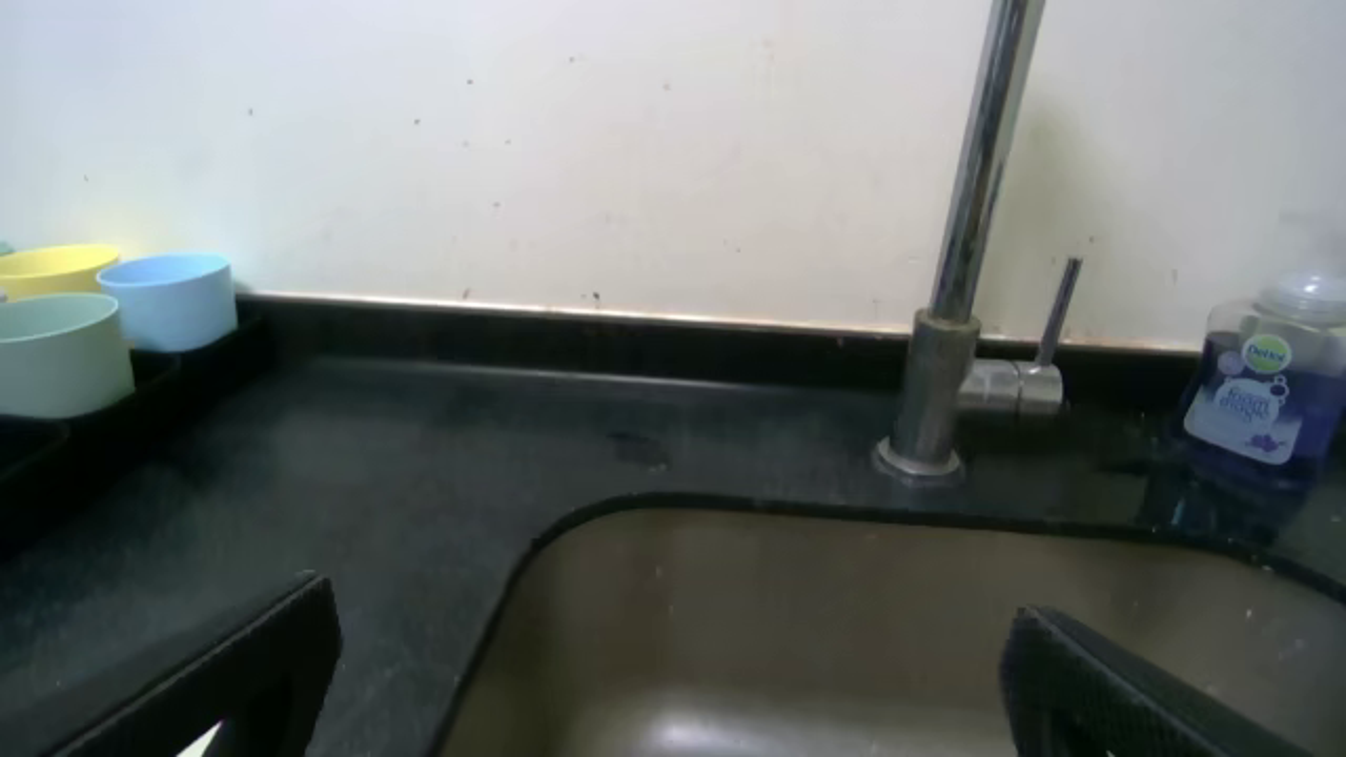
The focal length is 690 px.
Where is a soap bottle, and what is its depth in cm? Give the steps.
Location: (1258, 413)
Edge pixels: (1237, 484), (1305, 272)
Size in the image = sqrt((1305 - 1237)^2 + (484 - 272)^2) = 223 px
True size: about 13.9 cm
Distance = focal length * true size / size in the image = 690 * 13.9 / 223 = 43.0 cm
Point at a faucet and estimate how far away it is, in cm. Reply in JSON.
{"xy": [955, 381], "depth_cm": 40.7}
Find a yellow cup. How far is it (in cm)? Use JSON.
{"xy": [49, 270], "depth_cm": 49.9}
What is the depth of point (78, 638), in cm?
30.0
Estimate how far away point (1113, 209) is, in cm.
47.5
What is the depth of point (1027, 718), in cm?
9.2
